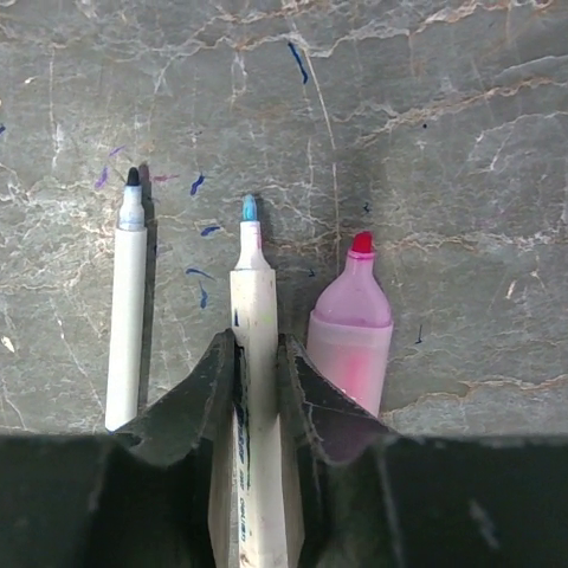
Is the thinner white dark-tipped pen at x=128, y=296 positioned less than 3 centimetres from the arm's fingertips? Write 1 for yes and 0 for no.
0

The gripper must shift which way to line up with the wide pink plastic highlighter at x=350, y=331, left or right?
Right

